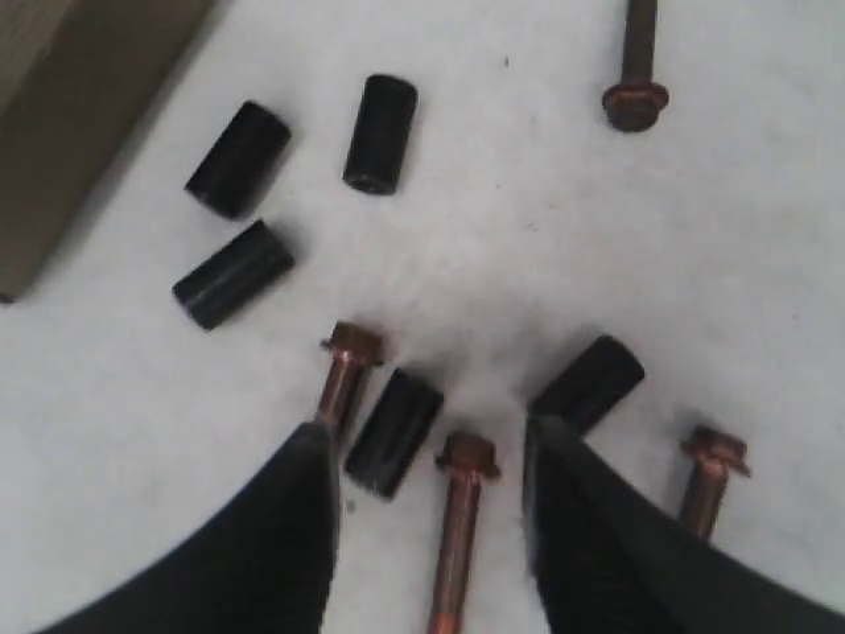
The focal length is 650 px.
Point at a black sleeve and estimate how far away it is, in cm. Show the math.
Pixel: (394, 432)
Opposite edges: (364, 487), (423, 380)
Span in pixels = √((423 - 364)² + (487 - 380)²) = 122 px
Actual span ≈ 3.5 cm
Depth = focal length × actual span / span in pixels = 650 × 3.5 / 122 = 18.6 cm
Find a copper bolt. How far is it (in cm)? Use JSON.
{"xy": [461, 527], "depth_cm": 19.0}
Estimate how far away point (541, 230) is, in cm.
21.0
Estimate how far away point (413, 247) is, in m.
0.208
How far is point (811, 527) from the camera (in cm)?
20.0
